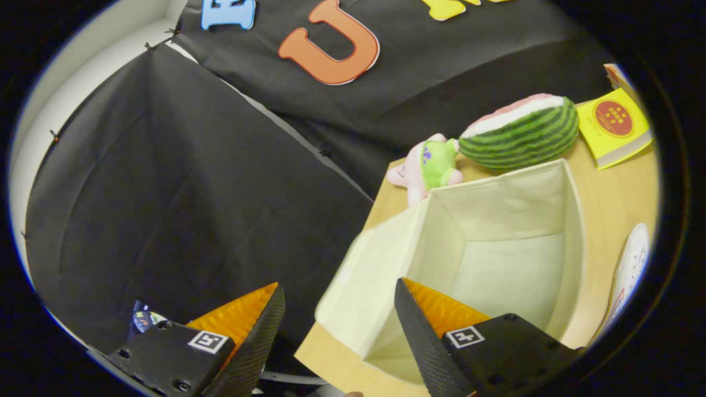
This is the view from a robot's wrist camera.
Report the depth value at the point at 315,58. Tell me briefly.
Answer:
Close to 0.553 meters.
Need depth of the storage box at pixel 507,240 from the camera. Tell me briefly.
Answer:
0.299 meters from the camera.
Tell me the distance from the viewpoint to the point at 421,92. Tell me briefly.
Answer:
Estimated at 0.548 meters.
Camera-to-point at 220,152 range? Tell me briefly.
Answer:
Somewhere near 0.675 meters.
